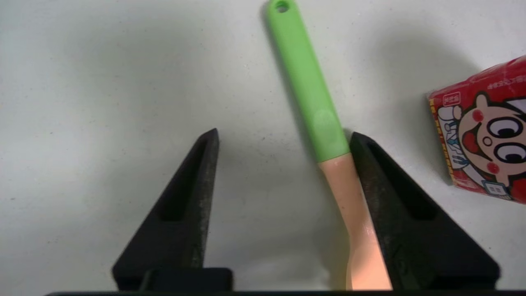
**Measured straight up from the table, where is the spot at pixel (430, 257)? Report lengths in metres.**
approx. 0.063 m

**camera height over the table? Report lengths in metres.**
approx. 0.130 m

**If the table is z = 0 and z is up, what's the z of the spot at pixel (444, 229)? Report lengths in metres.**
approx. 0.054 m

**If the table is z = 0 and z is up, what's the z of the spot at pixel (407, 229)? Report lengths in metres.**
approx. 0.053 m

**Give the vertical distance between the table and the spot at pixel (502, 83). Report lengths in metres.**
approx. 0.041 m

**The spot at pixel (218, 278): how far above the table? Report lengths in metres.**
approx. 0.070 m

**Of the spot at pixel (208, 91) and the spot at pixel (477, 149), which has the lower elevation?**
the spot at pixel (208, 91)

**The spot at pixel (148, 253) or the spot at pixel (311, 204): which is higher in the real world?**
the spot at pixel (148, 253)

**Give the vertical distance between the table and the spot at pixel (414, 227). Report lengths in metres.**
approx. 0.053 m

